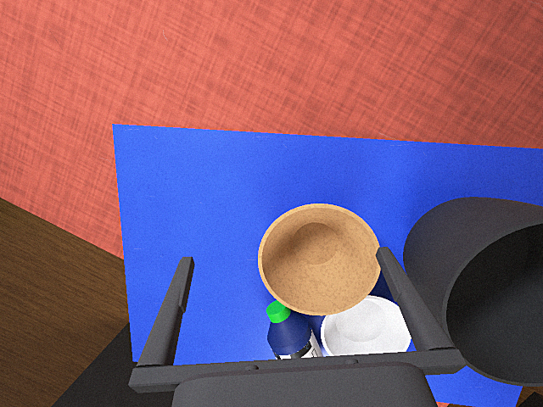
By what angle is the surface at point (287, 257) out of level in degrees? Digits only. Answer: 53
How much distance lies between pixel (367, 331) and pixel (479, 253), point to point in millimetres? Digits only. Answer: 176
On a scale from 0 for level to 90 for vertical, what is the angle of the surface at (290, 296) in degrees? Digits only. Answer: 64
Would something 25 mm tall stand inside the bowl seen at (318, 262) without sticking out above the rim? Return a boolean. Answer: true
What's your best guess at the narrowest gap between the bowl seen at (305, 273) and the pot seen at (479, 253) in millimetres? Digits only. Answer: 37
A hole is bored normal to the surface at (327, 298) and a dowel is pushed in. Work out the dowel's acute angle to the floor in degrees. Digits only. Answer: 29
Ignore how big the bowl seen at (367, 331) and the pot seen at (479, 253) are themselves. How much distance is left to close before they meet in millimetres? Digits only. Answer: 24
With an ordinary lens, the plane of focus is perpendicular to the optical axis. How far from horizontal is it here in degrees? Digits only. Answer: 15
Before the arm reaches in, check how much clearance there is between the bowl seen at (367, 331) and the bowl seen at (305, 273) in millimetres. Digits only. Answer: 15
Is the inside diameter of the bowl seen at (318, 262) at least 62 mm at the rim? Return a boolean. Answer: true
